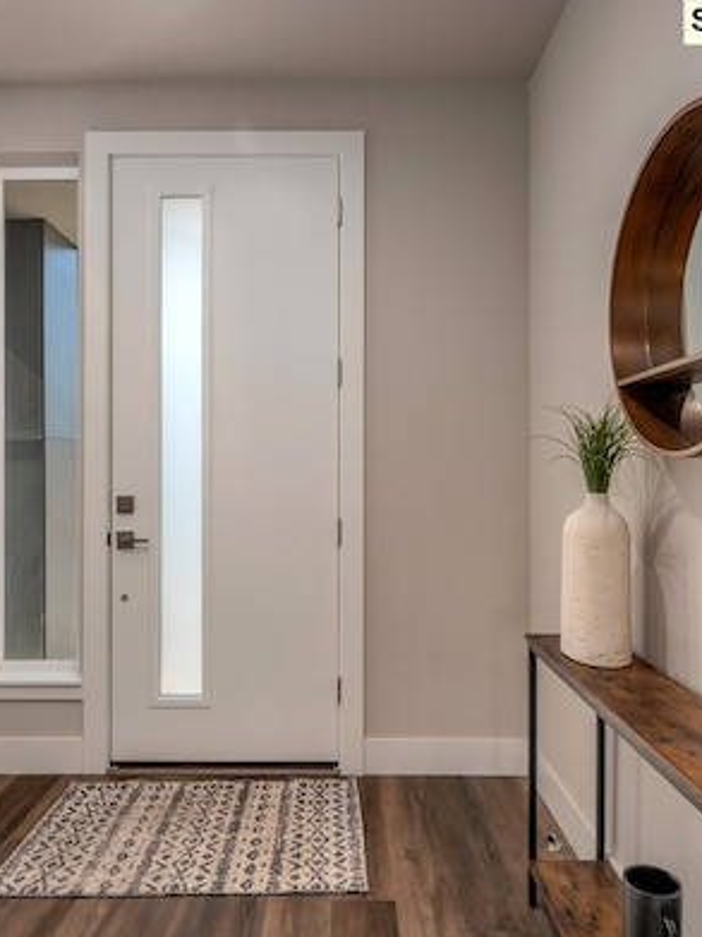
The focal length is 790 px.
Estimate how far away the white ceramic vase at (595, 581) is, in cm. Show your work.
Opposite edges: (596, 493), (596, 668)
Physical size ~ 39.7 cm
Size in pixels = 668 - 493 = 175 px
Depth = focal length * physical size / size in pixels = 790 * 39.7 / 175 = 179.2 cm
